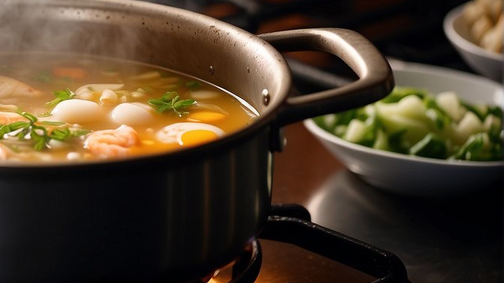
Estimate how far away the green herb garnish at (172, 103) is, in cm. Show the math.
Opposite edges: (149, 99), (192, 106)
Real span: about 2.8 cm
Span in pixels = sqrt((192 - 149)^2 + (106 - 99)^2) = 44 px
Focal length: about 1940 px
Depth = focal length * real span / span in pixels = 1940 * 2.8 / 44 = 123.5 cm
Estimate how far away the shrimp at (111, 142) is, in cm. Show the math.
Opposite edges: (85, 149), (138, 137)
Real span: about 3.4 cm
Span in pixels = sqrt((138 - 85)^2 + (149 - 137)^2) = 54 px
Depth = focal length * real span / span in pixels = 1940 * 3.4 / 54 = 122.1 cm
